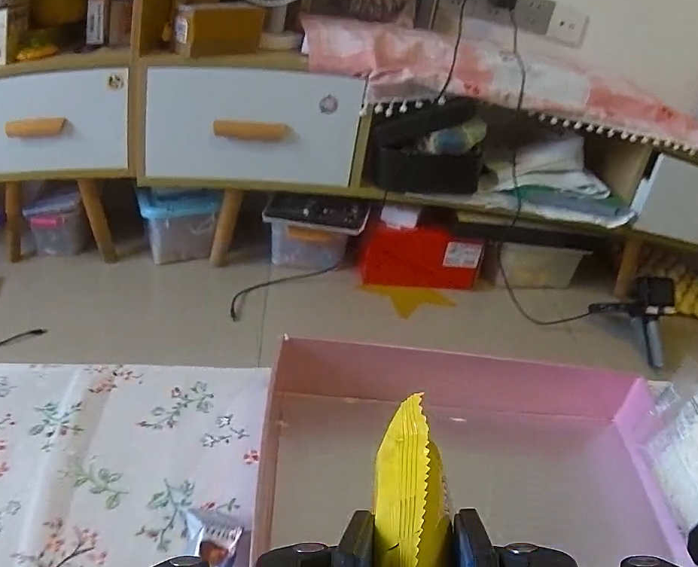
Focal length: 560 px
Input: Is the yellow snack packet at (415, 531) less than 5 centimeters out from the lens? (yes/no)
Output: No
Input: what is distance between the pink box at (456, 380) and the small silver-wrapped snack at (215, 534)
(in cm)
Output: About 18.2 centimeters
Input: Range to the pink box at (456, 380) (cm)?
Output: About 35.2 centimeters
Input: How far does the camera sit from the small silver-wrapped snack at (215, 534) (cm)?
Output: About 24.5 centimeters
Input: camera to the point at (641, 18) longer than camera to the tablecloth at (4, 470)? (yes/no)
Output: Yes
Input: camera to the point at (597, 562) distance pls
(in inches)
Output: About 10.5 inches
